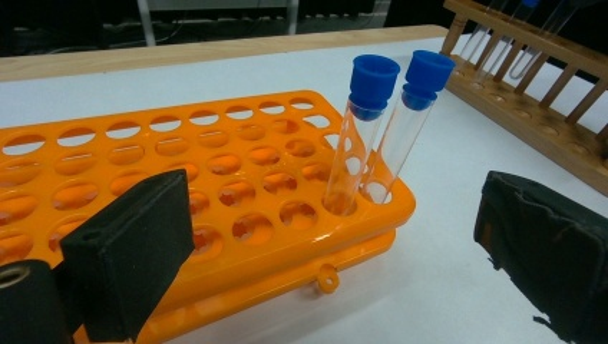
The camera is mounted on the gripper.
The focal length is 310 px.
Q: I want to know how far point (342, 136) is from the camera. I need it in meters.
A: Roughly 0.131m.
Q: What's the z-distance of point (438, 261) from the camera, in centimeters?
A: Roughly 19.6cm.
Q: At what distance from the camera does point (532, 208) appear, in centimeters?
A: Roughly 7.0cm.
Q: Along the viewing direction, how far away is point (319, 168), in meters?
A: Roughly 0.175m.
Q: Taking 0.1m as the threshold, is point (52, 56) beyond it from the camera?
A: Yes.
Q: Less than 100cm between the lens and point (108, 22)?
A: No.
